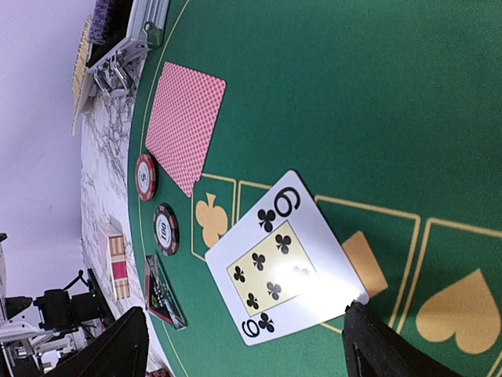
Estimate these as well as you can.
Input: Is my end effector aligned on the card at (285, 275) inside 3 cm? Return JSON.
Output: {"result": true}
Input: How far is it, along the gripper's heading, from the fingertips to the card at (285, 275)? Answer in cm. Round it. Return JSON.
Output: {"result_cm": 3}
